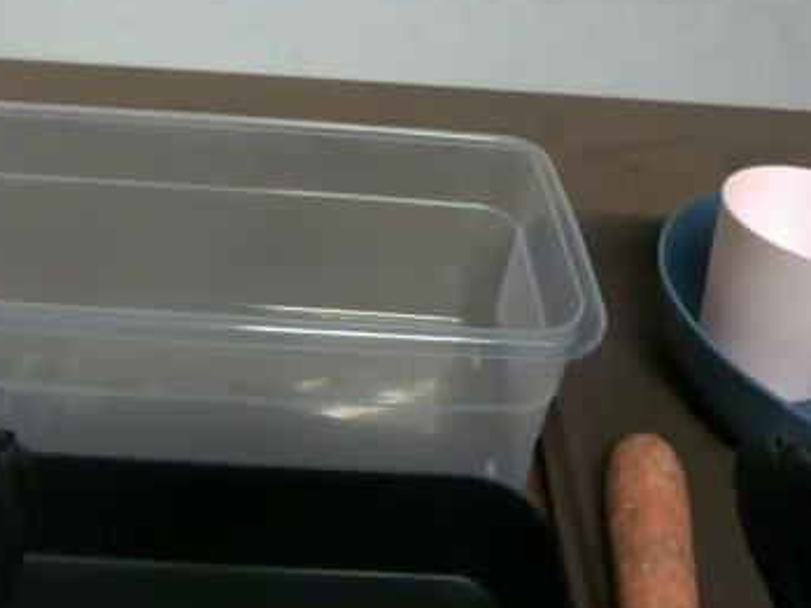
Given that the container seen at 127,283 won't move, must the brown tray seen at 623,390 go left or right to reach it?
left
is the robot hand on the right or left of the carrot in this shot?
left
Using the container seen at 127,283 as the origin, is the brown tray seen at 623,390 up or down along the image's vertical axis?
down
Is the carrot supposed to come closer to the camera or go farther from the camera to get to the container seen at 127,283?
farther
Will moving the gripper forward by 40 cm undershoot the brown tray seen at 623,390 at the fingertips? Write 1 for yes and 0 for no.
0
